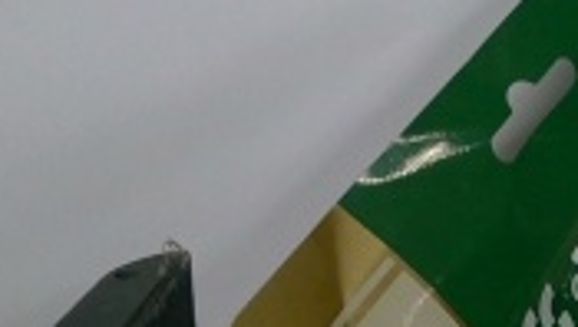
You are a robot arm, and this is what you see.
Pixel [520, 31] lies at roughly 0.12 meters from the camera.
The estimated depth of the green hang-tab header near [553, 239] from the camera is 0.11 meters.
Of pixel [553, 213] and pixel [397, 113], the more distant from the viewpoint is pixel [397, 113].
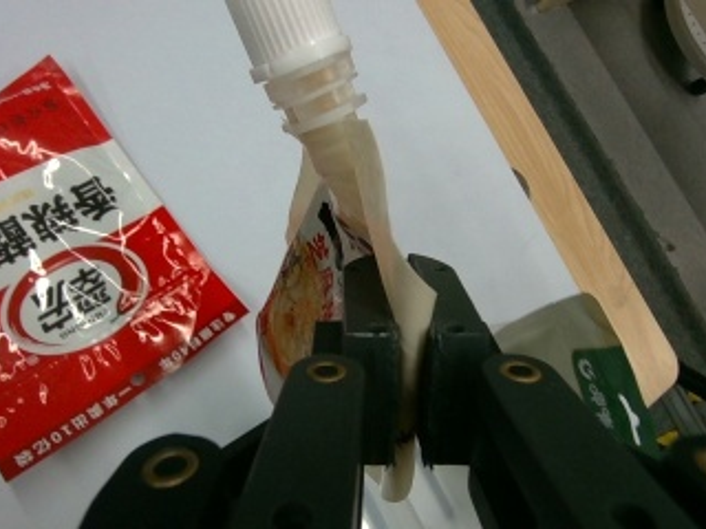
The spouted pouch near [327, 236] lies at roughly 0.12 meters from the camera.
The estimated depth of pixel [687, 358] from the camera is 1.29 meters.
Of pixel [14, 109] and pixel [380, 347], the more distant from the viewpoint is pixel [14, 109].
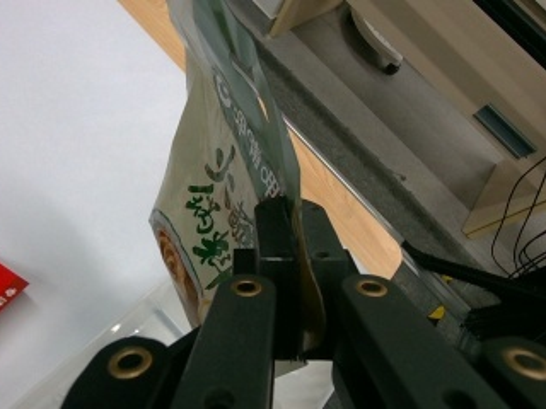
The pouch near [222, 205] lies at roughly 0.15 meters from the camera.
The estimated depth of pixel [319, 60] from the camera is 1.65 meters.
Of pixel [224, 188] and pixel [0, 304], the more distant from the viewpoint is pixel [0, 304].
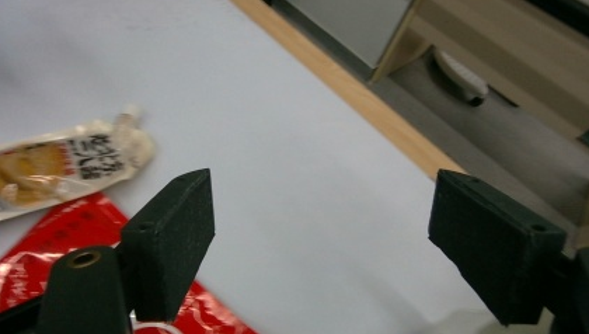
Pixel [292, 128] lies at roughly 0.38 meters from the camera.
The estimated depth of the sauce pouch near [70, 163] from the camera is 0.26 meters.
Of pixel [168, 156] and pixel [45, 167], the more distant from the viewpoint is pixel [168, 156].
